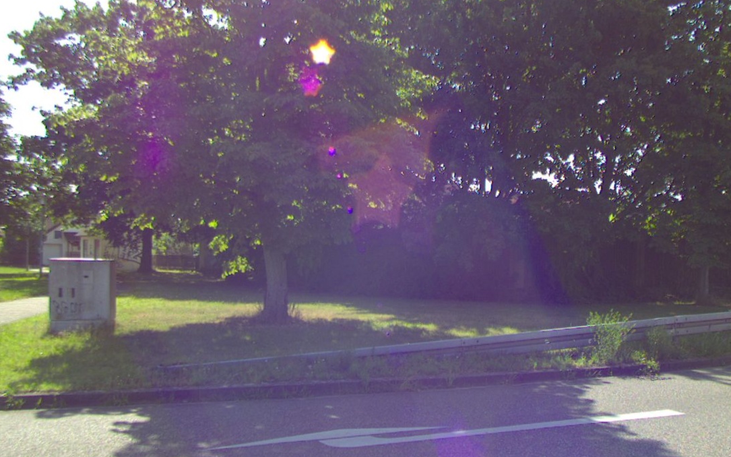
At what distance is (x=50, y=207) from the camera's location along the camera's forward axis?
37192 millimetres

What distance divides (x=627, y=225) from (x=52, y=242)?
60611mm

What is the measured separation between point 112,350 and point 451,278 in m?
15.2

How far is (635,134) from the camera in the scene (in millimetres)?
23402

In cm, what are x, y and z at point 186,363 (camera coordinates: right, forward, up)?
(-227, 841, -165)

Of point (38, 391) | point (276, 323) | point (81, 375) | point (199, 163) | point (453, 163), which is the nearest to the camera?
point (38, 391)

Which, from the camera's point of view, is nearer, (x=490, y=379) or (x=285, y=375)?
(x=285, y=375)

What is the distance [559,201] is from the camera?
19538mm

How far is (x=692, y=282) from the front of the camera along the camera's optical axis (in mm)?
25176

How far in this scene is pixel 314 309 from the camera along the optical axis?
54.2 ft

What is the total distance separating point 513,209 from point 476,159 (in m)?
1.83

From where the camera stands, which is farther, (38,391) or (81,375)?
(81,375)

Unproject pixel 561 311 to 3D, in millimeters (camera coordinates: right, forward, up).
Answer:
(5084, 17247, -2070)

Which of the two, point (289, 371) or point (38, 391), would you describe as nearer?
point (38, 391)

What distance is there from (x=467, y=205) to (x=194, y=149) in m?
9.93

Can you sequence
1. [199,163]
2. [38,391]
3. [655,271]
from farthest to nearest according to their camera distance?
[655,271] → [199,163] → [38,391]

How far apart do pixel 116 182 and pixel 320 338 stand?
505 cm

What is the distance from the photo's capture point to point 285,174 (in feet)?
36.3

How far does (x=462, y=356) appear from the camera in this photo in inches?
370

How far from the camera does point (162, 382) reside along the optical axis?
777cm

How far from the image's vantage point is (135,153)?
1200cm

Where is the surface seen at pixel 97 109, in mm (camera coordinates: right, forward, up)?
(-4678, 11830, 1987)

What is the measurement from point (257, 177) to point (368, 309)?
6150mm
